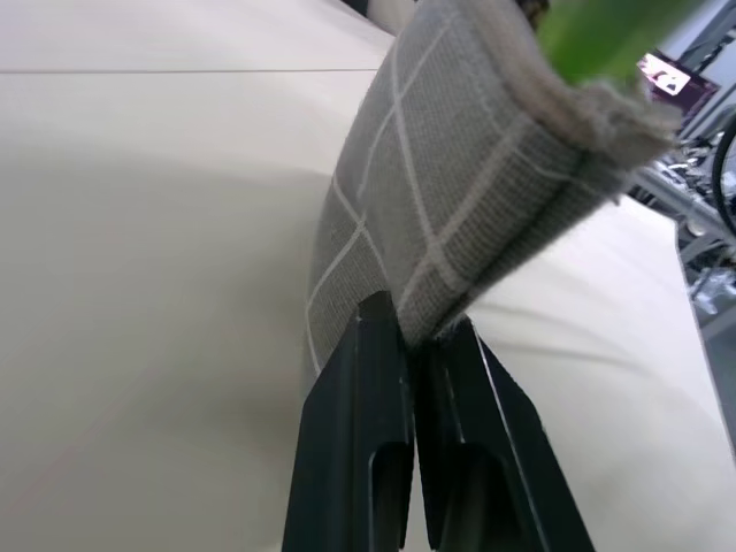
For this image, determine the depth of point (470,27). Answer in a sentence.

Its depth is about 7.5 cm.

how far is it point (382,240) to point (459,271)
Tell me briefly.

roughly 2.7 cm

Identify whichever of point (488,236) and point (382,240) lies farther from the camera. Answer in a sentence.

The more distant is point (382,240).

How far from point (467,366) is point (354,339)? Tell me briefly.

Just about 1.7 cm.

